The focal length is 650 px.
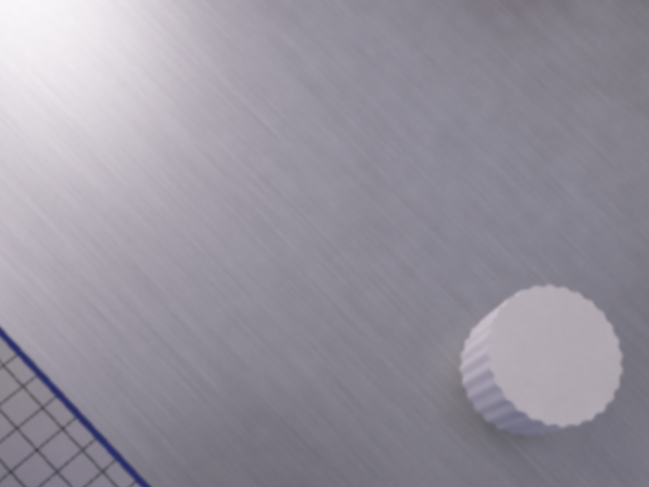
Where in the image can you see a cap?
[541, 362]

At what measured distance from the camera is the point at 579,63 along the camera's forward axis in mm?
232

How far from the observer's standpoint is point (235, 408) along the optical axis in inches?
6.87

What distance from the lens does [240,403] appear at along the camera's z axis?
17.5 centimetres

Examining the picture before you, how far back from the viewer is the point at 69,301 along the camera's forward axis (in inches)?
7.14

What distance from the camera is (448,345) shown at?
7.37 inches
